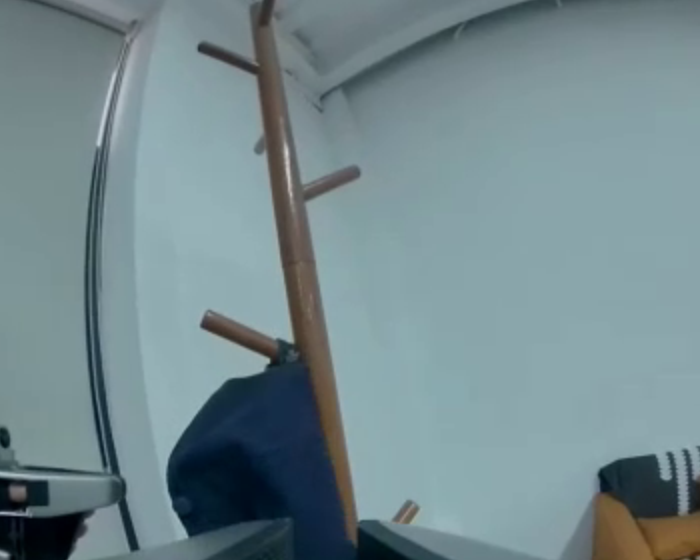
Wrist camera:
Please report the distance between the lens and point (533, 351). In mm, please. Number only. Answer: 945
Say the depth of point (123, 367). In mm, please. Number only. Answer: 479
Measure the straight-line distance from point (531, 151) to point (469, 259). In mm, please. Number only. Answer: 482
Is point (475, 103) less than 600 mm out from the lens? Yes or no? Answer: No.
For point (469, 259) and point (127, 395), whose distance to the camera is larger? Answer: point (469, 259)
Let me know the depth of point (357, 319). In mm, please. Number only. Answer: 1192
